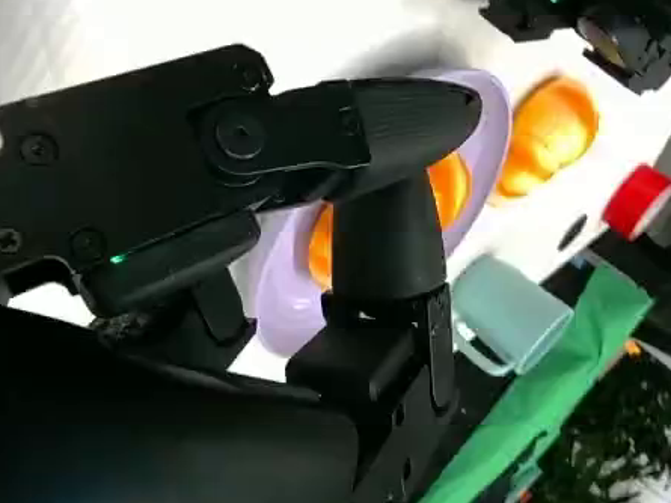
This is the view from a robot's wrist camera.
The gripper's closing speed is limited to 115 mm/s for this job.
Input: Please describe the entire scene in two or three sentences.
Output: A black robotic gripper extends over a pale purple dish holding orange items, with another orange, lobed item resting on the white surface beside it. A pale blue-green mug lies nearby, along with a red object at the right edge. A green strip of material and a dark, cluttered area are visible towards the lower right.
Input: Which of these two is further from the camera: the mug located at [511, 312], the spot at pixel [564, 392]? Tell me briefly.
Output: The spot at pixel [564, 392], I'd say.
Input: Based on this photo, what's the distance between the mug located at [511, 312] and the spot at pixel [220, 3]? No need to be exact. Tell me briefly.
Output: Straight line: 40 cm.
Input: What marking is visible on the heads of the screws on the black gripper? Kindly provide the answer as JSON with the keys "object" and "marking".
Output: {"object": "screw heads", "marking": "cross-shaped recess"}
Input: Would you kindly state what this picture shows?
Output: The picture shows a close view of a black robotic gripper above a white surface that holds a purple dish, orange items and a mug.
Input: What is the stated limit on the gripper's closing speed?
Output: 115 mm/s
